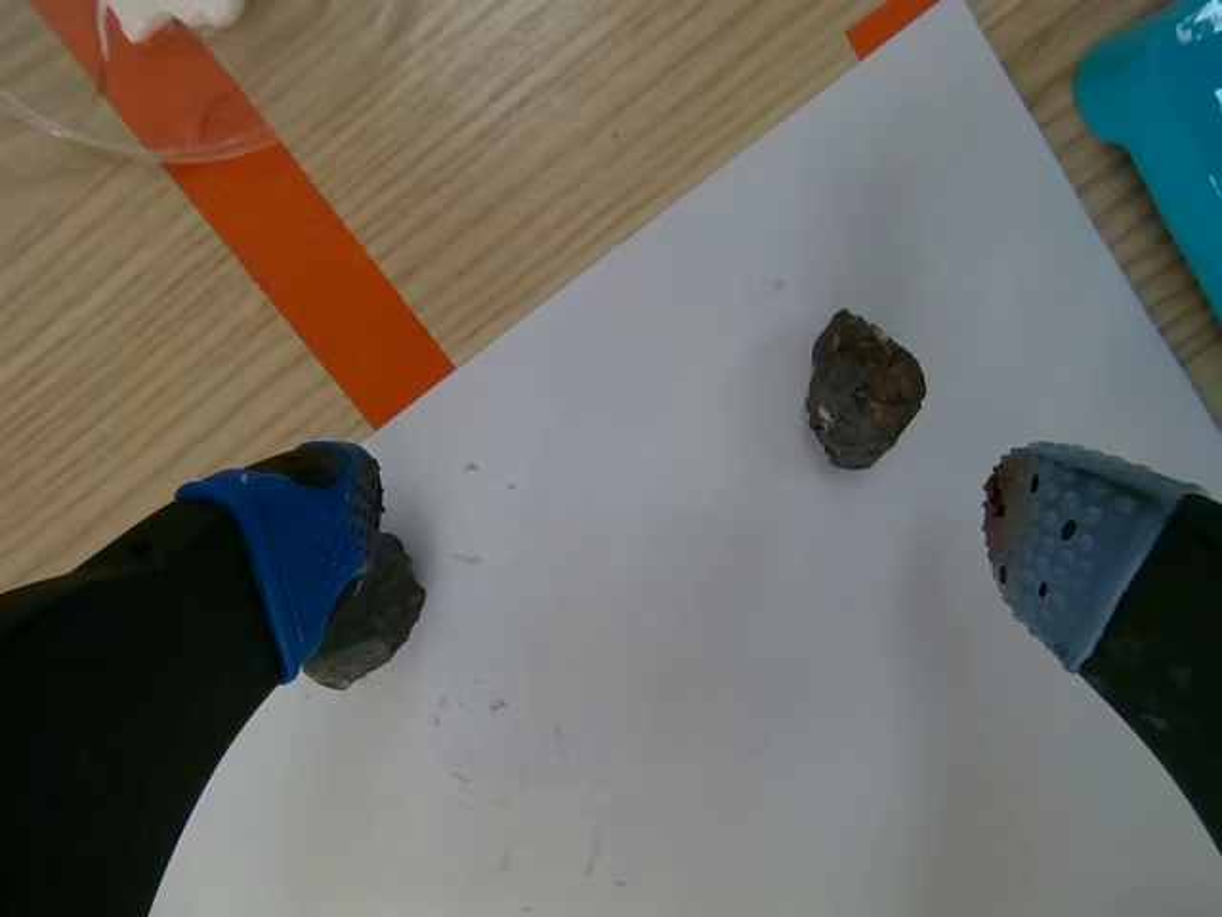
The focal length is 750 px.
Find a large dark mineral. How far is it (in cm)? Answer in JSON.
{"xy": [867, 386], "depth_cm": 12.9}
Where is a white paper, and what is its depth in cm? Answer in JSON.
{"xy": [715, 673], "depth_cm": 15.8}
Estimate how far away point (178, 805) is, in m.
0.077
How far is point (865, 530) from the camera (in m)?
0.155
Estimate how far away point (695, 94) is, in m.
0.140
